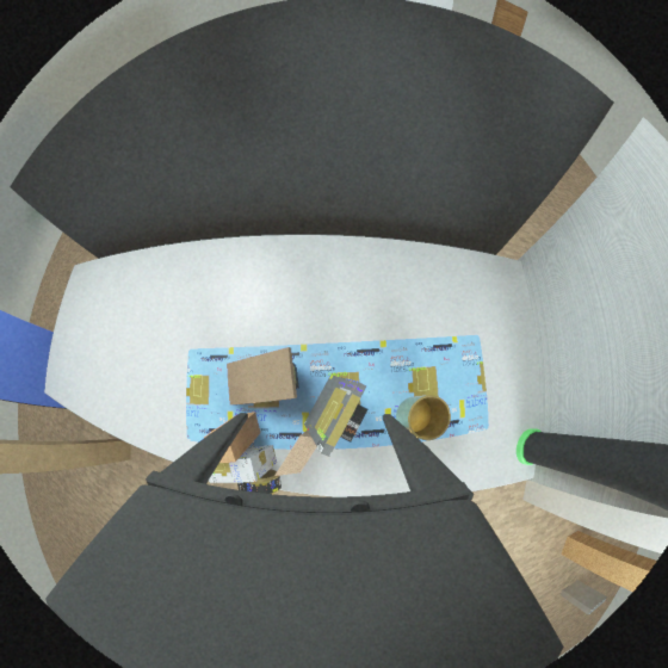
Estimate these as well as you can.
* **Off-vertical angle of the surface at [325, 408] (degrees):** 19
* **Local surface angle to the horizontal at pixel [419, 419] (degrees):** 0
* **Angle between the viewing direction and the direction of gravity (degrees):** 15
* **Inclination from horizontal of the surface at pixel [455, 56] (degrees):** 90
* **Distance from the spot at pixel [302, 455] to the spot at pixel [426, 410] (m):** 0.26
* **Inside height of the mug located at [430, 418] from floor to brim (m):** 0.09
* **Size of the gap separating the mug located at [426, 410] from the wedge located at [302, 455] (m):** 0.14
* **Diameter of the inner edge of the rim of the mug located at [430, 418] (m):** 0.07
